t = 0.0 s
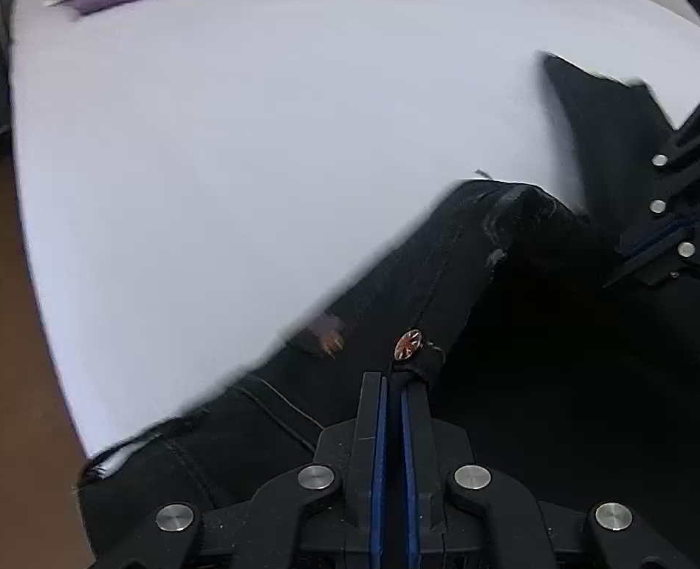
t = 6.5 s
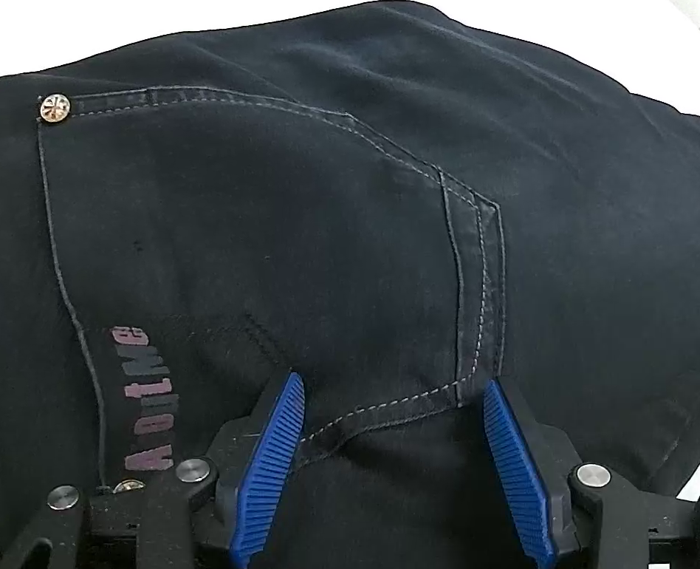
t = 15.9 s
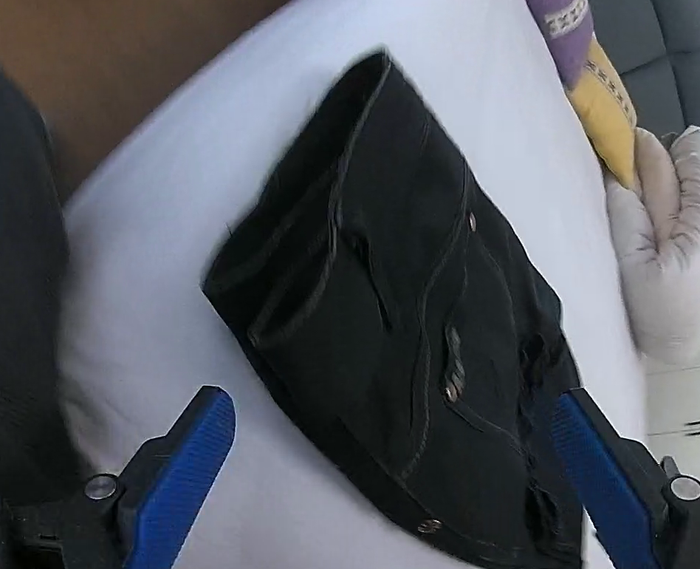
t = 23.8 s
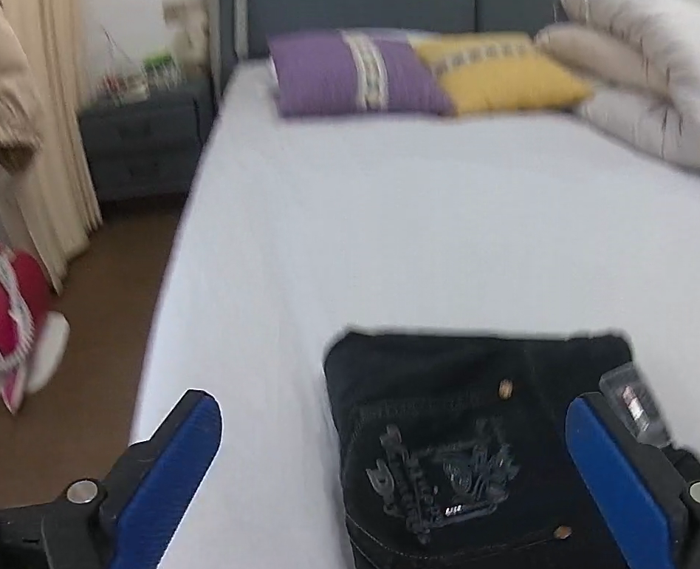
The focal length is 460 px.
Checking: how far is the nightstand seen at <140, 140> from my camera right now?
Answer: 1464 mm
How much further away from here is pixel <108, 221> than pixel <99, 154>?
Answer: 256 mm
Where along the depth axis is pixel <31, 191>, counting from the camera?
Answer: 1124 mm
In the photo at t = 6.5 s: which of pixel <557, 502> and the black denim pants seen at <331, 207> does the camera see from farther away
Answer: the black denim pants seen at <331, 207>
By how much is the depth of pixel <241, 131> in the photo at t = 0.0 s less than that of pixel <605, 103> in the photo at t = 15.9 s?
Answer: 806 mm
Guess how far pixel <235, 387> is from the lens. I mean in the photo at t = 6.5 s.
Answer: 121 mm
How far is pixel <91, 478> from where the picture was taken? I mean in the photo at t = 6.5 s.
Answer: 100 mm
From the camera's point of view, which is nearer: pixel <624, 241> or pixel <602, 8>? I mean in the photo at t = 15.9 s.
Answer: pixel <624, 241>
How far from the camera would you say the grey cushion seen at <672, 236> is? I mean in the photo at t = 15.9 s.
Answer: 1232 mm
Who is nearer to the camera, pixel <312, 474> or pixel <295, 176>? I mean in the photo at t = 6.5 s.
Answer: pixel <312, 474>
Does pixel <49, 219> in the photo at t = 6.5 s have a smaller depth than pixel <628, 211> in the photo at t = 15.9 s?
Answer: yep
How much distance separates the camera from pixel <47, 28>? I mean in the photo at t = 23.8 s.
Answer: 1071 mm
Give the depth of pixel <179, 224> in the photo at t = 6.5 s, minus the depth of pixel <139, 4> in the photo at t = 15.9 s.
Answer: -675 mm
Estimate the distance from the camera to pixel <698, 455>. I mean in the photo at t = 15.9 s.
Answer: 1931 mm
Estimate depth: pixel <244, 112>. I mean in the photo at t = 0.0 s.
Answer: 506 mm
